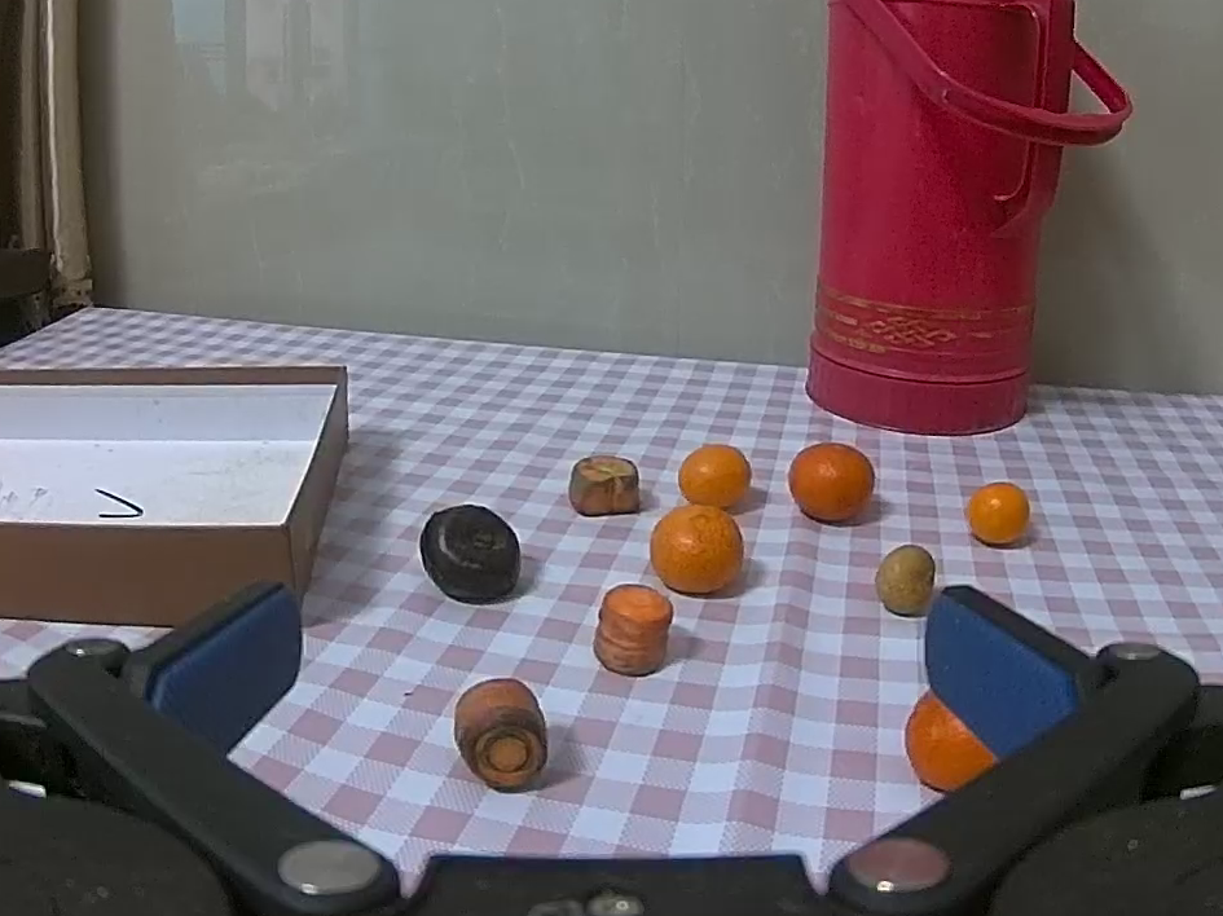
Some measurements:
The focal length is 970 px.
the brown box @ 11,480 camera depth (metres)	0.46
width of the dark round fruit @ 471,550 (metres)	0.04
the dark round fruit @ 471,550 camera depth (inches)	15
